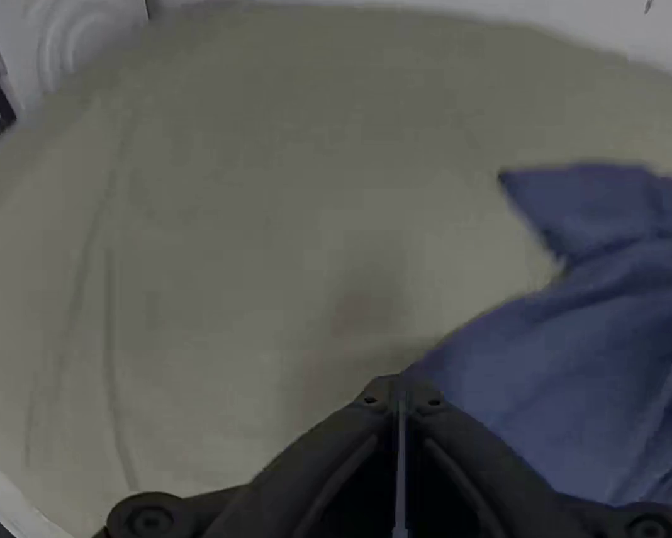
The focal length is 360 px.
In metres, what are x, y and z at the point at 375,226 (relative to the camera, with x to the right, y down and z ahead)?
(0.032, -0.034, 0.282)

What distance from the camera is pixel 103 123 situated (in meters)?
0.413

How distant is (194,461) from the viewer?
0.632ft

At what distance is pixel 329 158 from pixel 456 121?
16.3 cm

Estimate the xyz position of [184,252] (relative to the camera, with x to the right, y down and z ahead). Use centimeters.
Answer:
(-12.6, -1.1, 28.1)

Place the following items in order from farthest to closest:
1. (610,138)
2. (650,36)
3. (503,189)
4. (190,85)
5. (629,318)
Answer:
(650,36) → (190,85) → (610,138) → (503,189) → (629,318)

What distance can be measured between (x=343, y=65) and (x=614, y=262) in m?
0.446

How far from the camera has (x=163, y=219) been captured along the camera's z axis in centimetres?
30.3

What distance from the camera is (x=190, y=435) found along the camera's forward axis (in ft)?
0.662

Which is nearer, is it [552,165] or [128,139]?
[552,165]

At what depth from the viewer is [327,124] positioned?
371mm

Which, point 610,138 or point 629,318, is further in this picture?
point 610,138

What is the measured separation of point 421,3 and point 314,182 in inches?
33.53

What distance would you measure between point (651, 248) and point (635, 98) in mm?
479

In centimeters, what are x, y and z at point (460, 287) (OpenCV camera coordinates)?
(8.9, 1.5, 24.6)

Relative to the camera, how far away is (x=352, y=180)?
0.315m

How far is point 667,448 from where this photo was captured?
156 mm

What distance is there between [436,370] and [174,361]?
6.82 inches

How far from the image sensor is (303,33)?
1.903ft

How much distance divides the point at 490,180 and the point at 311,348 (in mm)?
225

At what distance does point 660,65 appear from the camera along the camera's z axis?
662 mm

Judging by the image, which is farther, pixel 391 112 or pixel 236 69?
pixel 236 69

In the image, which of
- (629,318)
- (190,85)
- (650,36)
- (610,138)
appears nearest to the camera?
(629,318)
